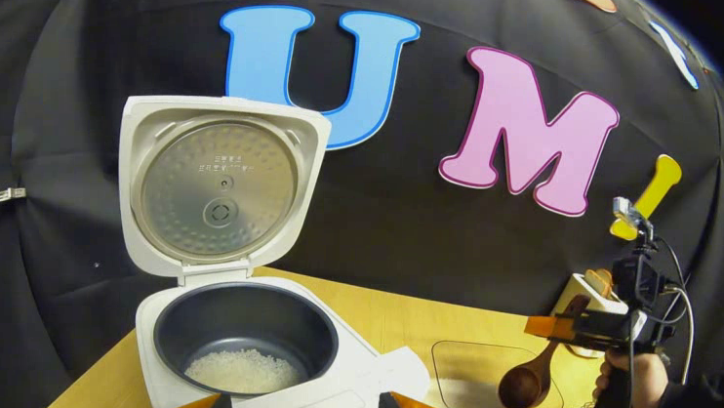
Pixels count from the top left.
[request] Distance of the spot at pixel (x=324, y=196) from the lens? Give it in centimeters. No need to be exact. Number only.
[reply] 59
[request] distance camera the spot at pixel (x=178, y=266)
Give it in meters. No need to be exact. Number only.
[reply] 0.33
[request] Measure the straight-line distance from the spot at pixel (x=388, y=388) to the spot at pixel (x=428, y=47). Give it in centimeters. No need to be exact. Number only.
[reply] 54
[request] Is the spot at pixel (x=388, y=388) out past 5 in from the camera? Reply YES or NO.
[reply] YES
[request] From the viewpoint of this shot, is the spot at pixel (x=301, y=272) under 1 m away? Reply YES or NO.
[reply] YES
